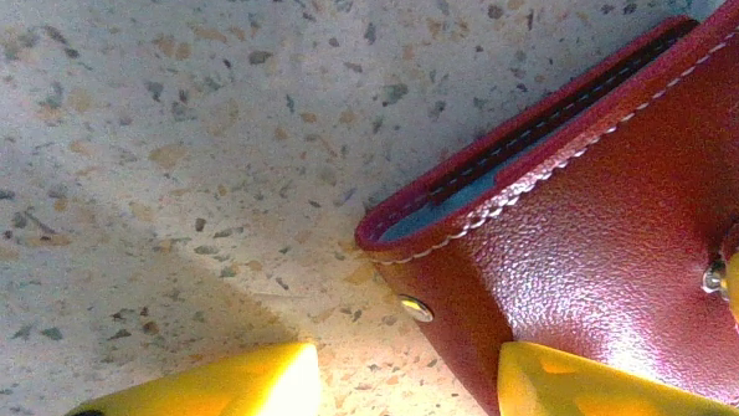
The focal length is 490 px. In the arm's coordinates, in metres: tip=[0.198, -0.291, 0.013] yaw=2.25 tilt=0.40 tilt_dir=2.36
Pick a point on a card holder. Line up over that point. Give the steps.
Card holder: at (622, 199)
Going straight down, the gripper lands at: (394, 346)
Gap right in the image ~ 0.035 m
Gap up in the image ~ 0.034 m
Image right, in the arm's axes = (cos(yaw), sin(yaw)) = (cos(2.25), sin(2.25)) = (-0.628, 0.778)
Image up, in the arm's axes = (-sin(yaw), cos(yaw)) = (-0.778, -0.628)
Move = gap right * image right + gap up * image up = 0.035 * (-0.628, 0.778) + 0.034 * (-0.778, -0.628) = (-0.048, 0.006) m
Goal = tip + move = (0.198, -0.291) + (-0.048, 0.006) = (0.150, -0.285) m
Distance to move = sqrt((-0.048)**2 + 0.006**2) = 0.048 m
Lined up already (within 0.02 m)? 0.048 >= 0.02, so no
